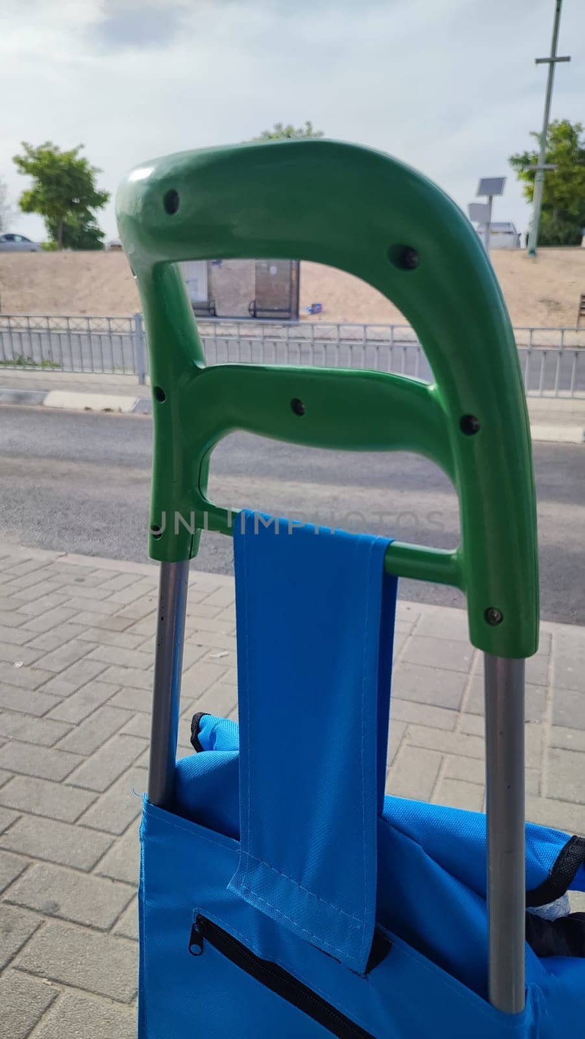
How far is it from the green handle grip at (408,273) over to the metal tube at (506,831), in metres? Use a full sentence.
The segment joining the green handle grip at (408,273) and the metal tube at (506,831) has a length of 0.250 m.
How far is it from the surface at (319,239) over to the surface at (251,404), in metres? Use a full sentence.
The segment joining the surface at (319,239) and the surface at (251,404) has a length of 0.108 m.
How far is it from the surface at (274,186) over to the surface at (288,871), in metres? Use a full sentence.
The segment joining the surface at (274,186) and the surface at (288,871) has a length of 0.338 m.
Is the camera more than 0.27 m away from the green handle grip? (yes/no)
Yes.
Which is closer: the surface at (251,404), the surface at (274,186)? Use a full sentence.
In the comparison between the surface at (251,404) and the surface at (274,186), the closer to the camera is the surface at (274,186).
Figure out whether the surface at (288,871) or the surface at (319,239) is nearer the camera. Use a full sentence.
In the depth comparison of the surface at (319,239) and the surface at (288,871), the closer one is the surface at (319,239).
